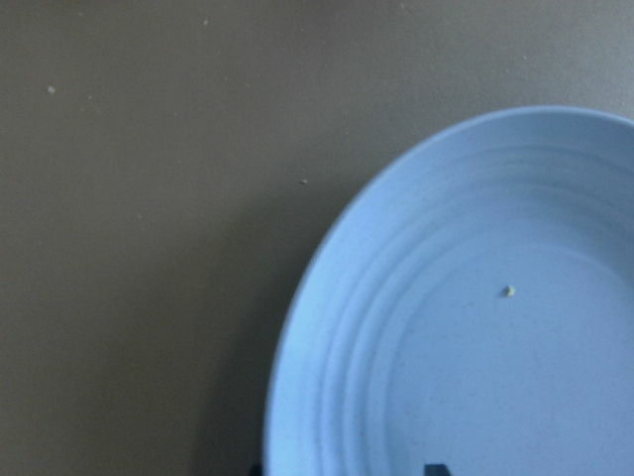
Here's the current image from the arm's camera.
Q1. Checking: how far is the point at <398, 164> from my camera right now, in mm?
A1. Around 169 mm.

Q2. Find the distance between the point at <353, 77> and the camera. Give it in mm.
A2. It's roughly 180 mm from the lens.

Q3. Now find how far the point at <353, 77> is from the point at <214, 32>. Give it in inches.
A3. The distance is about 2.2 in.

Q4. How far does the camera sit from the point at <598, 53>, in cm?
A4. 21.0 cm.

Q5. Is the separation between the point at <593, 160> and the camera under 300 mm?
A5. yes

